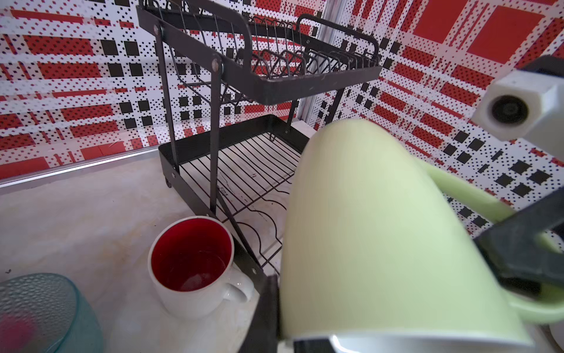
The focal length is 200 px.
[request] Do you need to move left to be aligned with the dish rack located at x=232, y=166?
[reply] Yes.
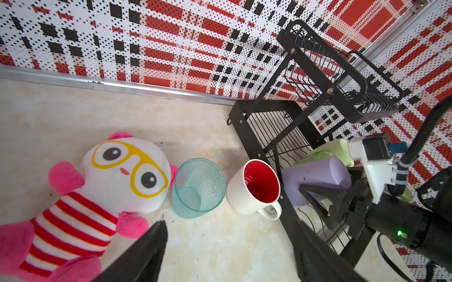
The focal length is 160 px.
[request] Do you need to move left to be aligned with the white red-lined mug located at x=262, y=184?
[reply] No.
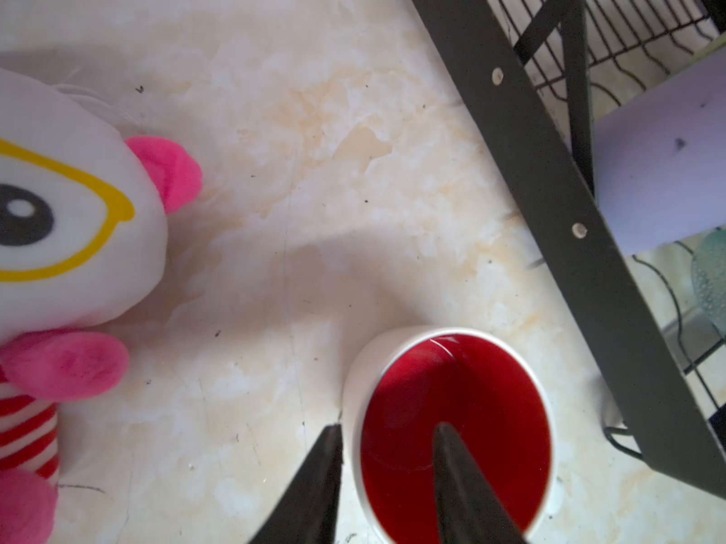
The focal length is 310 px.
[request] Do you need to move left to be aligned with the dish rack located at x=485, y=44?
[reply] No.
